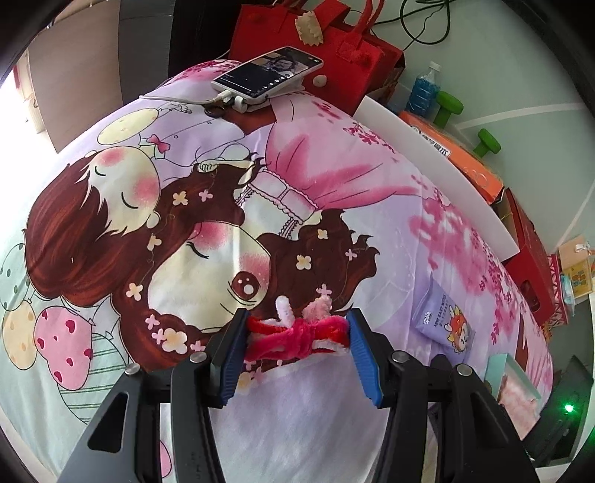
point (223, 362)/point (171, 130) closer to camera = point (223, 362)
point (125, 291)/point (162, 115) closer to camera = point (125, 291)
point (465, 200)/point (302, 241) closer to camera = point (302, 241)
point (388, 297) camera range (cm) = 18
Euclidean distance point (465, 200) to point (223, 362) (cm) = 40
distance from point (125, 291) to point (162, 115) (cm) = 17
